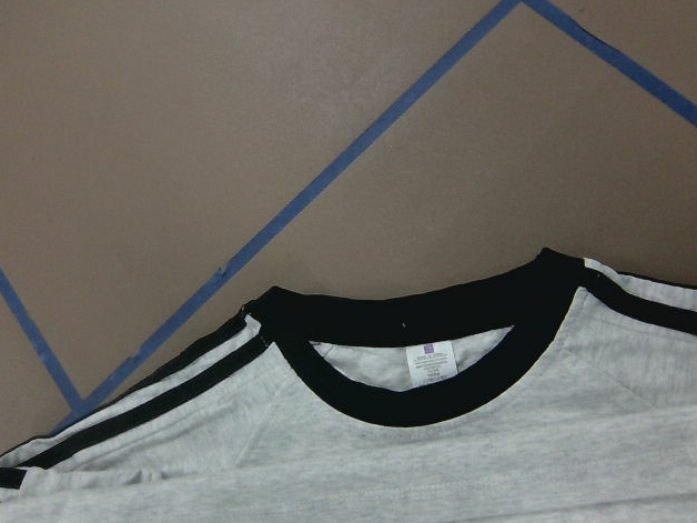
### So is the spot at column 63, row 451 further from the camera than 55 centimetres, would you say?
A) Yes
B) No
B

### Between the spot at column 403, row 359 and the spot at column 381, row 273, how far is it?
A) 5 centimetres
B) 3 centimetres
A

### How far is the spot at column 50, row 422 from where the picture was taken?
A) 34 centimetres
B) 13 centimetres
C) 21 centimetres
A

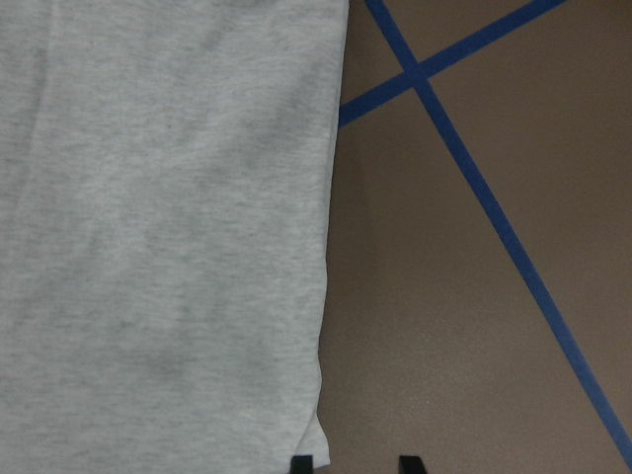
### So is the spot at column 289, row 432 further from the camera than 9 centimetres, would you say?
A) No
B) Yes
B

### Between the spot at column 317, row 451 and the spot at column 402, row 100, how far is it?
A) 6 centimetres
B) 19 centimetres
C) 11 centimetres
B

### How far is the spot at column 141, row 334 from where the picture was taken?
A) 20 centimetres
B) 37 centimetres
A

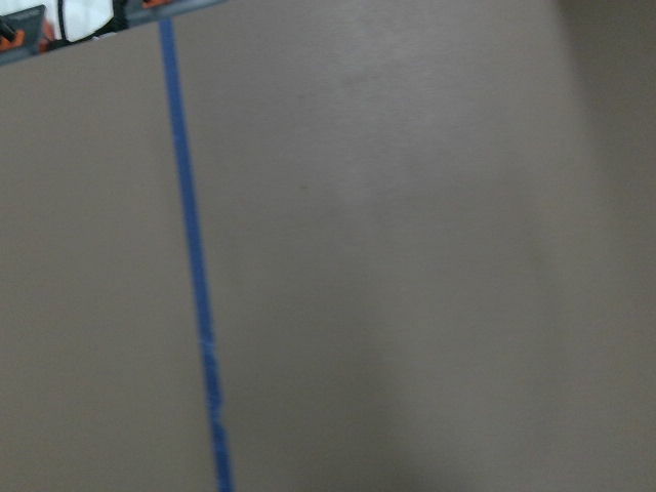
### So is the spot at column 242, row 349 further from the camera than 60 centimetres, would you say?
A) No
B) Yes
A

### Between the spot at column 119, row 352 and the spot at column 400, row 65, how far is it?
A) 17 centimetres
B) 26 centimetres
B

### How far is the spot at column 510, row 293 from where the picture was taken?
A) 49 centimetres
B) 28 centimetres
B

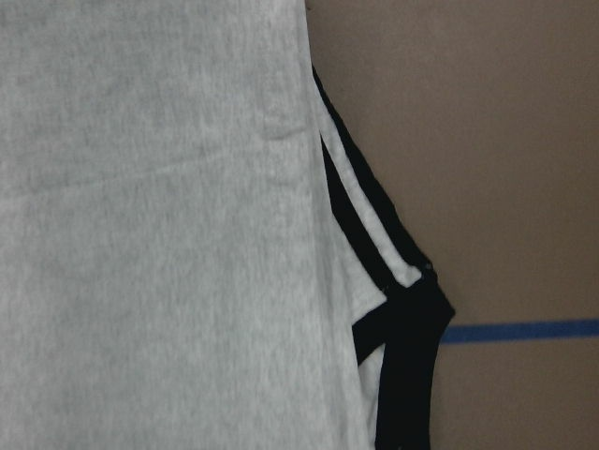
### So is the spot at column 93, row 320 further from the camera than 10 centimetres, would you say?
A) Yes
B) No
A

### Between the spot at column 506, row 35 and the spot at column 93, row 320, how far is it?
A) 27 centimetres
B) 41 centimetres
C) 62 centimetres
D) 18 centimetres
A

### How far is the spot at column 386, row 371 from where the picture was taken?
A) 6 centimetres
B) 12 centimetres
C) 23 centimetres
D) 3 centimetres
C

